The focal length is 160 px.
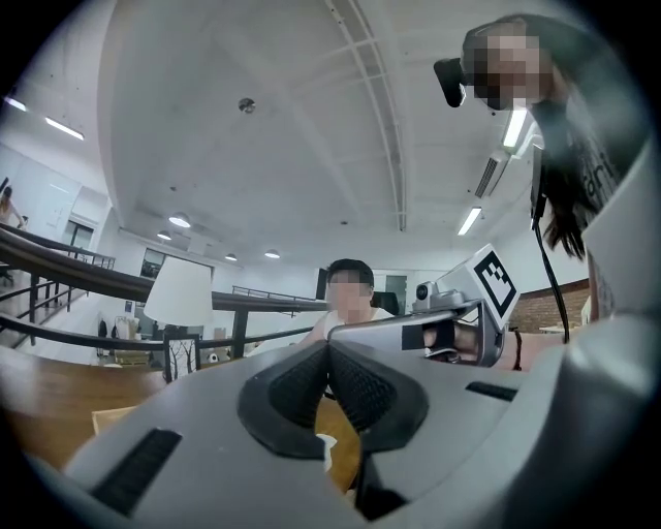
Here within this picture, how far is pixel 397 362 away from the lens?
7.1cm

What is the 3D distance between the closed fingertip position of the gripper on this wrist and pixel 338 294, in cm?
57.7

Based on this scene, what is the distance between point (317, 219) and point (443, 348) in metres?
4.485

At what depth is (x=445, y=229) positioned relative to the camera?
410.4 centimetres

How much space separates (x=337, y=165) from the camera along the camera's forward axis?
104.95 inches

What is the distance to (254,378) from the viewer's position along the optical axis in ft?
0.188

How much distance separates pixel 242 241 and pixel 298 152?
14.328 ft

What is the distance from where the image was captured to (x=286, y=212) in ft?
13.393

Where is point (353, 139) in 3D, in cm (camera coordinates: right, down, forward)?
(40.8, -201.0, 212.5)

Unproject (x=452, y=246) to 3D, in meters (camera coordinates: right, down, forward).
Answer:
(3.775, -0.530, 4.001)

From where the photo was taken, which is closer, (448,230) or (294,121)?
(294,121)

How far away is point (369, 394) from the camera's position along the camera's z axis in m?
0.064

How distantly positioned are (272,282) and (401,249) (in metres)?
4.747

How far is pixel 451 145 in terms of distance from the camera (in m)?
1.773

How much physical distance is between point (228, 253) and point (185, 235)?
5.894 feet

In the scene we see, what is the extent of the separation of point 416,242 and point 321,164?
3.577 metres

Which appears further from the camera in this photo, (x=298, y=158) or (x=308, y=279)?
(x=308, y=279)

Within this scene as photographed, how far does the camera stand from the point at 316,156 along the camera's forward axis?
97.50 inches

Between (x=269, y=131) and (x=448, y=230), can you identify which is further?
(x=448, y=230)

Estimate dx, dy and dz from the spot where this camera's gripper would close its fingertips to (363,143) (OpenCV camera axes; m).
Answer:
(0.557, -2.038, 2.048)

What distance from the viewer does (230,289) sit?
5536 mm

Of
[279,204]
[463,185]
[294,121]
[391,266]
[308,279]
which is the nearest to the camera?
[294,121]

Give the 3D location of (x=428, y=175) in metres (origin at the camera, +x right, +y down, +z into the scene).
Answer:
(1.931, -1.726, 2.492)

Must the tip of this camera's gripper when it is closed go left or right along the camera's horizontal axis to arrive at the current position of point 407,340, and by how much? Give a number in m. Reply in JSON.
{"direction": "right", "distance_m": 0.050}

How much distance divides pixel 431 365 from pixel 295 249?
223.32 inches

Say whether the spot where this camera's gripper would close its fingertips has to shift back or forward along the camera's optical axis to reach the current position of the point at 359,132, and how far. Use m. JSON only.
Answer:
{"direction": "forward", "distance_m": 1.881}

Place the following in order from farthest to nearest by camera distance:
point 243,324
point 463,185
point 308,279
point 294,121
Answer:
point 308,279 > point 463,185 > point 294,121 > point 243,324
